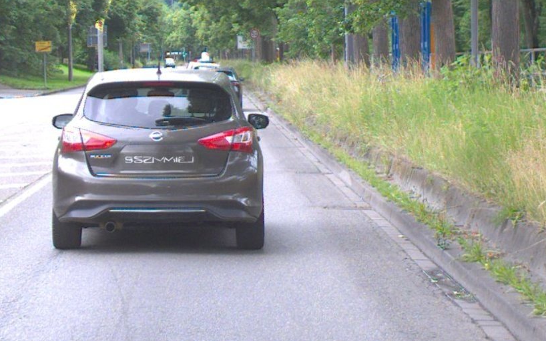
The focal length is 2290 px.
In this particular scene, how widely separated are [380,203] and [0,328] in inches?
520

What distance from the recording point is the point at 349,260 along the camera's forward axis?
717 inches

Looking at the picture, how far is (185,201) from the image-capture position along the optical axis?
1783 centimetres

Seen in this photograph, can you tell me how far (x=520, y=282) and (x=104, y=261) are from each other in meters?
4.28

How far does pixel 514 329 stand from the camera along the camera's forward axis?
1370cm

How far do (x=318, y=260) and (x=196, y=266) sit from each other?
1.32 metres

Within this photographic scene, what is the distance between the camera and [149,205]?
1782 centimetres

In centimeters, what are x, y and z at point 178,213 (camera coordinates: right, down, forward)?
(-74, 34, 1788)

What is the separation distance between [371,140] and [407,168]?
8204mm

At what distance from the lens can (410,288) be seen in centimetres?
1604

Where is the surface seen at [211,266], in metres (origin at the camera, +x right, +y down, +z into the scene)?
(-0.46, 0.73, 17.40)

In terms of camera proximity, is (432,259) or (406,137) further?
(406,137)

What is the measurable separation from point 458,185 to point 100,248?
4.86 metres

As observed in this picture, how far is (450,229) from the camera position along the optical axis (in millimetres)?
19485

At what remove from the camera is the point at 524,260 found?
16572 millimetres

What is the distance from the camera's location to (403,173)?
94.7 feet

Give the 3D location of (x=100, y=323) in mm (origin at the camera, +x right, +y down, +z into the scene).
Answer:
(-1021, 899, 13518)

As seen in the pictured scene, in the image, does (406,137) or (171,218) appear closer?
(171,218)

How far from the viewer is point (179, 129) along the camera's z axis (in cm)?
1797

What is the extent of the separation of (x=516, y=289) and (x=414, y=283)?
73.4 inches
